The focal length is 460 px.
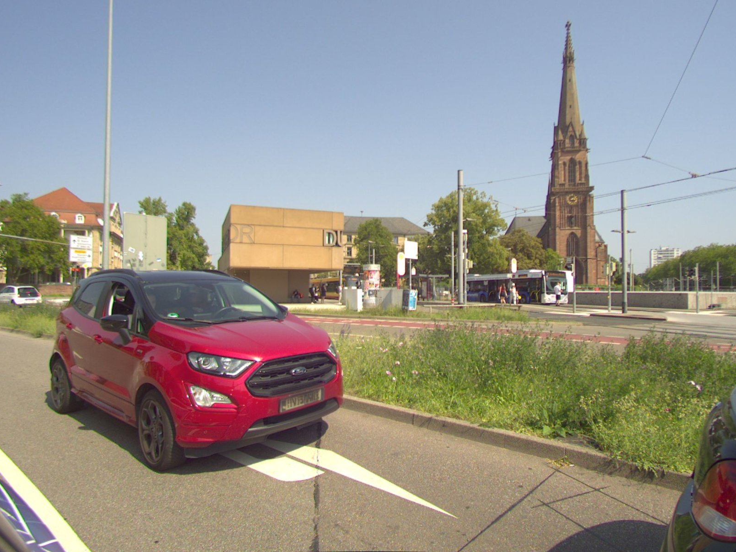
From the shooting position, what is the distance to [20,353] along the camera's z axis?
1021 cm

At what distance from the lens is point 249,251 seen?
35658 mm

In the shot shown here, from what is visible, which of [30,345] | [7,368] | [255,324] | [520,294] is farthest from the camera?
[520,294]

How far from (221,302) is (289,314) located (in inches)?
54.2

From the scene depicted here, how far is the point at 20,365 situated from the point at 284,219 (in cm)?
2850

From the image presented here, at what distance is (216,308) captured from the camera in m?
5.53

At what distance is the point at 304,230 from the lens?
37244mm

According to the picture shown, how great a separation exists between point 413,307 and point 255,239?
19067 mm

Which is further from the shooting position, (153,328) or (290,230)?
(290,230)

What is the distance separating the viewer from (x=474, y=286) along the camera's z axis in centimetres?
4708

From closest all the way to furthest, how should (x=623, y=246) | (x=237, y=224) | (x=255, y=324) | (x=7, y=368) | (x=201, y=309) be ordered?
(x=255, y=324) → (x=201, y=309) → (x=7, y=368) → (x=623, y=246) → (x=237, y=224)

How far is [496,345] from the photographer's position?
6548mm

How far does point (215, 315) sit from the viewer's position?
5.49 m

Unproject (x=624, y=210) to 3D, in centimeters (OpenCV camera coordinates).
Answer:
(1519, -376, 2701)

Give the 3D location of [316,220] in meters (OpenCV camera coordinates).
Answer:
(-4.25, -4.43, 37.60)

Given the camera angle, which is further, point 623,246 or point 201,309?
point 623,246

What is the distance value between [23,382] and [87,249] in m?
41.9

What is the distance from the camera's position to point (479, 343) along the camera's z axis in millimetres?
6290

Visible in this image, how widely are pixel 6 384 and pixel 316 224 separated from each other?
3121cm

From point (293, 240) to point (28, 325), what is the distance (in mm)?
23840

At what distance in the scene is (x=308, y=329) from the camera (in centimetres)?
427

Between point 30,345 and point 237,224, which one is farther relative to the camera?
point 237,224

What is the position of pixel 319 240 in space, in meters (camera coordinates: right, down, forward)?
(-4.05, -2.83, 37.66)
